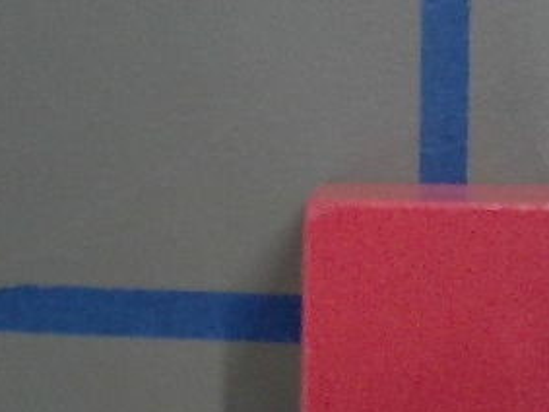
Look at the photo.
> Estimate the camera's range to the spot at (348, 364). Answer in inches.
about 5.6 inches
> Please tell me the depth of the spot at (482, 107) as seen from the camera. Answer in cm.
about 18.2 centimeters
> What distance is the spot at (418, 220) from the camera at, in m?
about 0.138 meters
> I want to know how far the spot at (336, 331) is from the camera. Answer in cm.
about 14.1 centimeters
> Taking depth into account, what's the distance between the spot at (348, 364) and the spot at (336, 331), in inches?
about 0.2 inches
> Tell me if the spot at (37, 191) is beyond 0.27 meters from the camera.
nope
